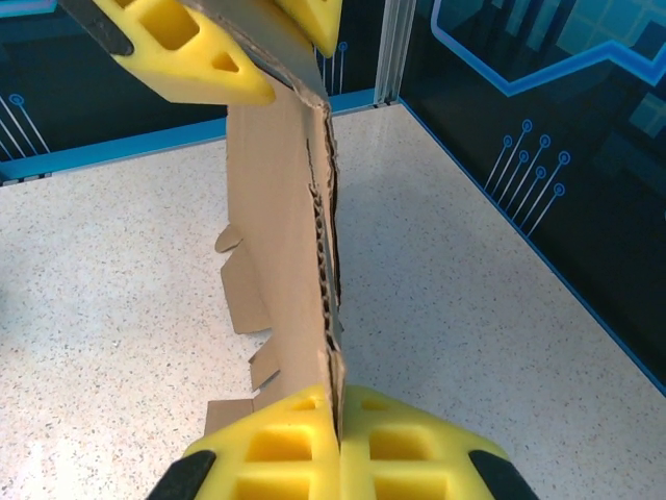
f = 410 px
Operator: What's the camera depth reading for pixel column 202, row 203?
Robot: 611 mm
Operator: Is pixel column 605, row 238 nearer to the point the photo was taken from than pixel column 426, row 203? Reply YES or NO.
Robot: YES
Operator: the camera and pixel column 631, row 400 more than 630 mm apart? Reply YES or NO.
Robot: NO
